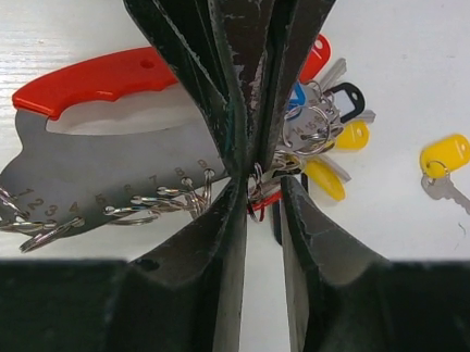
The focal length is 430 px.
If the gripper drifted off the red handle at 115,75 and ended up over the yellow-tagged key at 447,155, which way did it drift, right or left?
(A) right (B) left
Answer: A
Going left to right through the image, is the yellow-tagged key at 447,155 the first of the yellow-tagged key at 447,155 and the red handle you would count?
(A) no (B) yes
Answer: A
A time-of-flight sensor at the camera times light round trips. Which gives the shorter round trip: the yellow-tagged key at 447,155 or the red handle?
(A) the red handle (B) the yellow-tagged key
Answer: A
